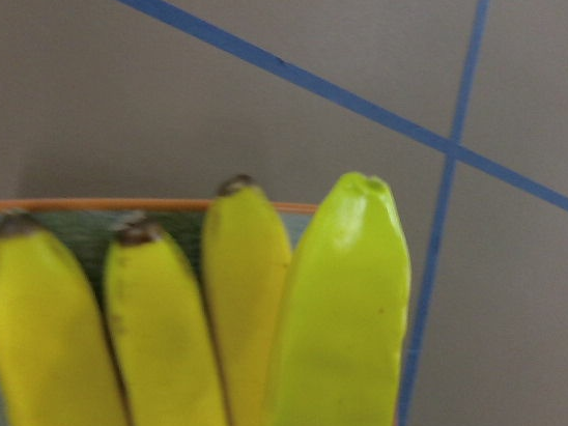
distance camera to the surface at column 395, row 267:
119 mm
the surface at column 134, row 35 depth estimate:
234 mm
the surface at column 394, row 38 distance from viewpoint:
303 mm
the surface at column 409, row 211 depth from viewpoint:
310 mm
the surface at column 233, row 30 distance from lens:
256 mm
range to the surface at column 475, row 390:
337 mm
